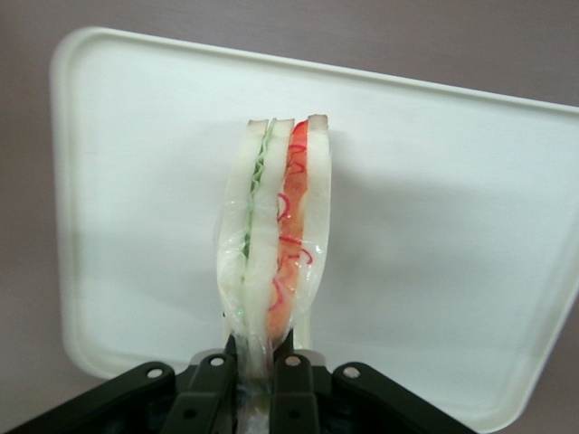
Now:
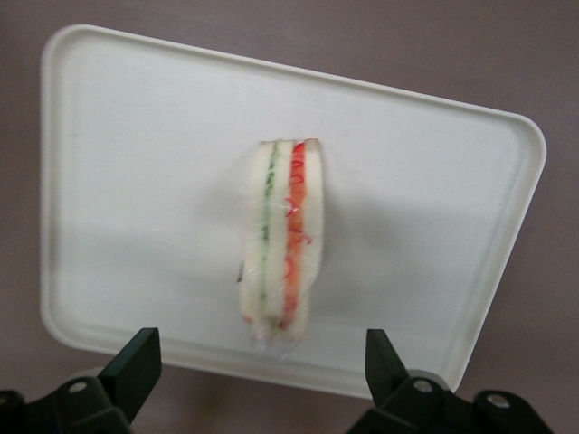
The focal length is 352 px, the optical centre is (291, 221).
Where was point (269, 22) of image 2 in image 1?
[307, 14]
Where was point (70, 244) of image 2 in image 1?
[91, 269]
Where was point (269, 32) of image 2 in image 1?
[307, 25]
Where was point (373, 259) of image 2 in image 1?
[425, 278]
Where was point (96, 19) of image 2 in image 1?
[109, 20]
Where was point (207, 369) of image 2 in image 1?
hidden
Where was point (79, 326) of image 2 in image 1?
[105, 354]
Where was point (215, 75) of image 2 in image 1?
[246, 78]
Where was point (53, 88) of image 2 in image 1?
[66, 100]
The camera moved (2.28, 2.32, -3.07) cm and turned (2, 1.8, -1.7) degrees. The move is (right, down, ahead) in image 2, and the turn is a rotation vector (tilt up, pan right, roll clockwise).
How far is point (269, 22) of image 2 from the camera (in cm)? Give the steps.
In image 1: (307, 14)
Lens distortion: small
With the camera's turn undone = (307, 14) rotated by (-2, -1.8, 1.7) degrees = (302, 31)
Parallax in x = 302 - 269 = 33 px
Pixels from centre = 302 - 291 = 11 px
Depth = (focal length · move right - pixels from centre · move ahead) / parallax = (352 · 2.28 - 11 · (-3.07)) / 33 = (802.56 - (-33.77)) / 33 = 836.33 / 33 = 25.3 cm
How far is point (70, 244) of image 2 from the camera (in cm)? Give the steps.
In image 1: (91, 269)
Lens distortion: small
With the camera's turn undone = (91, 269) rotated by (-2, -1.8, 1.7) degrees = (73, 276)
Parallax in y = 276 - 244 = 32 px
Pixels from centre = 276 - 221 = 55 px
Depth = (focal length · move down - pixels from centre · move ahead) / parallax = (352 · 2.32 - 55 · (-3.07)) / 32 = (816.64 - (-168.85)) / 32 = 985.49 / 32 = 30.8 cm
